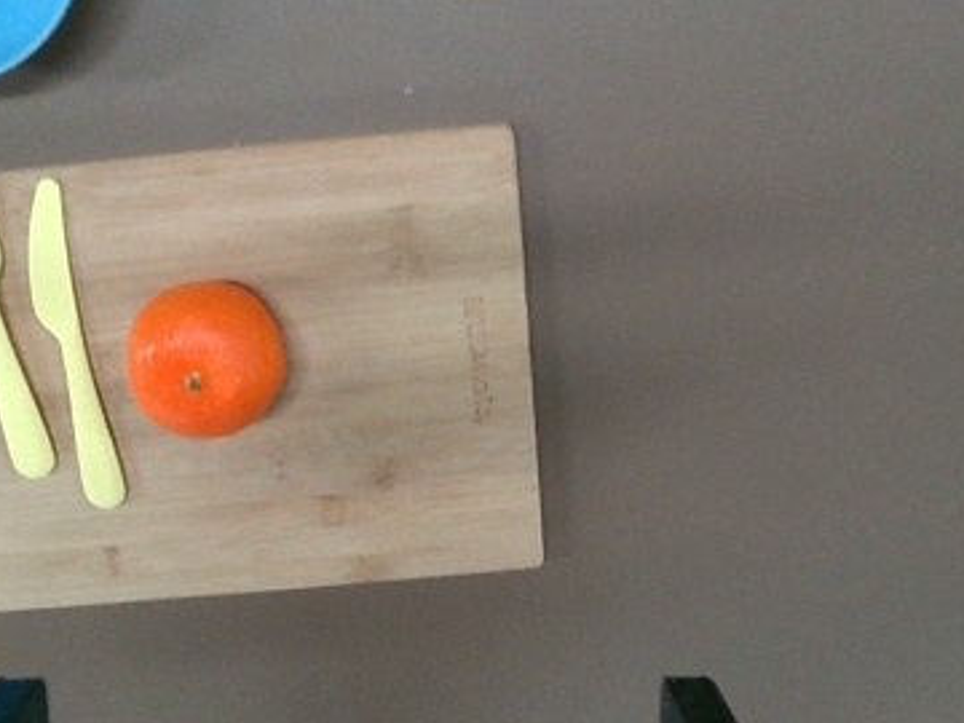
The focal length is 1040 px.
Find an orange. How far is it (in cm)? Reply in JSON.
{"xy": [204, 357], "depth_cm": 47.2}
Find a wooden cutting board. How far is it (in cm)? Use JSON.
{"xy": [360, 245], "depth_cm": 51.6}
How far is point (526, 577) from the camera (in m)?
0.58
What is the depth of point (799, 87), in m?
0.51
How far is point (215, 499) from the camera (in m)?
0.55
